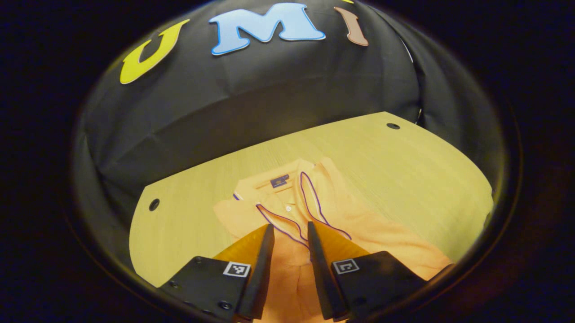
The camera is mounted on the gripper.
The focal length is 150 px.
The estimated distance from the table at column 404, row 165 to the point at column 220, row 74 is 56.1 cm.
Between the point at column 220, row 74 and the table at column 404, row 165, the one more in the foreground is the table at column 404, row 165.
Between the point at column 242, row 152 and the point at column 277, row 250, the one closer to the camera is the point at column 277, row 250.
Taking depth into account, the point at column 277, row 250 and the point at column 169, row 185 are 42.8 cm apart.
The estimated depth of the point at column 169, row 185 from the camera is 35.5 cm.
